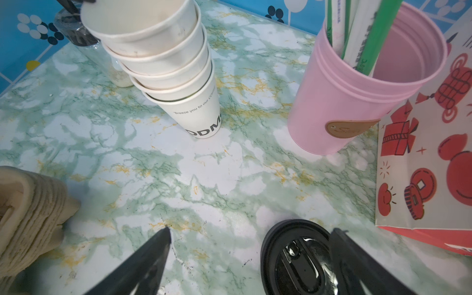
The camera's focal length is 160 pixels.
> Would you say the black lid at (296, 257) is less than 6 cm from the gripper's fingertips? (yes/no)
no
